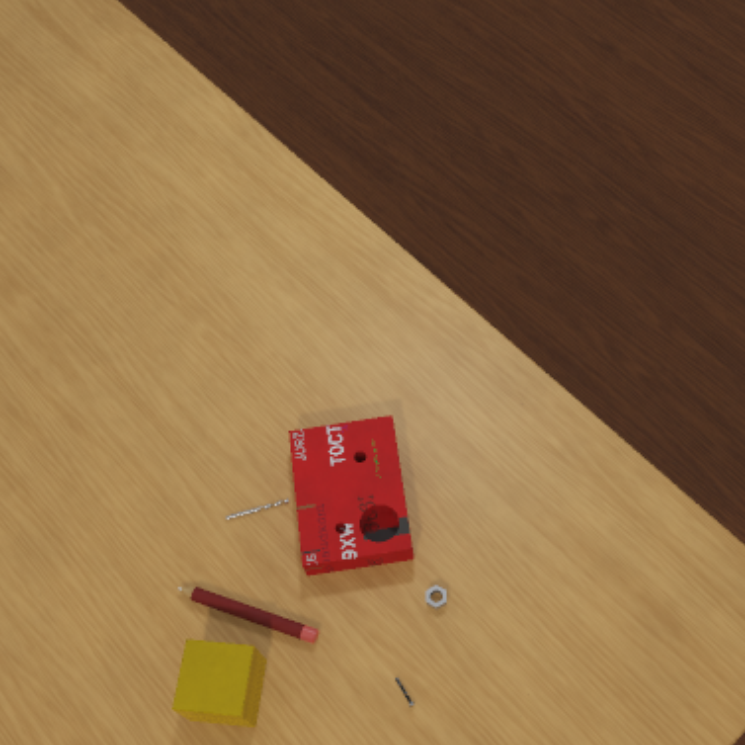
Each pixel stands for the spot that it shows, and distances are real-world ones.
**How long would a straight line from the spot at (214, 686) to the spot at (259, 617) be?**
3 in

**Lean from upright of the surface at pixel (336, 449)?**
90 deg

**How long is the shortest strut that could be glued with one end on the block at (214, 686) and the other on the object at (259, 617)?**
1 in

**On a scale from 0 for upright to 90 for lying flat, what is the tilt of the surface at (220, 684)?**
90 deg

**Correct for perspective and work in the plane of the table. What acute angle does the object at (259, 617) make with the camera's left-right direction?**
21 deg

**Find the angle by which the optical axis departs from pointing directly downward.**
29 deg

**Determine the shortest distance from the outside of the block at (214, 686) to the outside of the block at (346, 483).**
3 in

